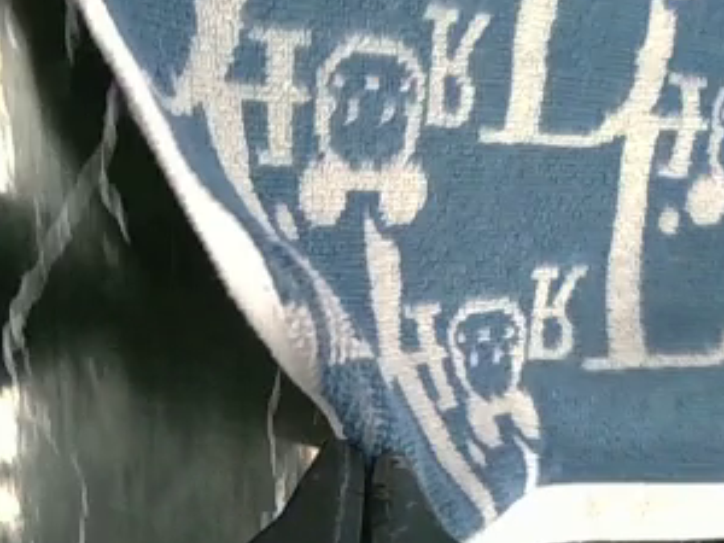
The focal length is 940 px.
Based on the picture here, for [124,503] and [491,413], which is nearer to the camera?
[124,503]

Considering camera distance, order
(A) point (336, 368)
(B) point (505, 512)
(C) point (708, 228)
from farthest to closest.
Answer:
(C) point (708, 228), (B) point (505, 512), (A) point (336, 368)

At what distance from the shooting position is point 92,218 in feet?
0.559

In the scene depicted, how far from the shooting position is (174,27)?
16.6 centimetres

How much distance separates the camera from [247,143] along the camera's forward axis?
0.177 metres

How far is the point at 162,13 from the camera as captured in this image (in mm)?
165

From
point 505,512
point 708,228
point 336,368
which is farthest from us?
point 708,228

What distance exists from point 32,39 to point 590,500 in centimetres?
15.3

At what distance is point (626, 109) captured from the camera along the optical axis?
22.2 cm

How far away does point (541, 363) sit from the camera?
0.720 ft

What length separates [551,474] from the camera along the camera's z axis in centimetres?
21.4

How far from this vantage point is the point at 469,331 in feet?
0.685

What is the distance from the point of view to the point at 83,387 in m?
0.176

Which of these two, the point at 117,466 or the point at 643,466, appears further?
the point at 643,466

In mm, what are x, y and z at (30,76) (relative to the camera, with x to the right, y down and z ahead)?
(-55, -32, 159)

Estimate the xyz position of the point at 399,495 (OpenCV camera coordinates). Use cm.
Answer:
(0.5, 2.8, 11.5)

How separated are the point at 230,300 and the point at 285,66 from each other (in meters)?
0.046

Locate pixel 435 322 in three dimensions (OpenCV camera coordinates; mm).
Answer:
(16, 11, 204)

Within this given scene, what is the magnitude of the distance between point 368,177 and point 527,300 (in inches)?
2.02

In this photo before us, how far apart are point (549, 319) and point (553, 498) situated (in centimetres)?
4.2

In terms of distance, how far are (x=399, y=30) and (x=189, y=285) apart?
65 mm

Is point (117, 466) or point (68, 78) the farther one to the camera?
point (117, 466)

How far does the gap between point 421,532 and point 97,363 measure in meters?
0.094
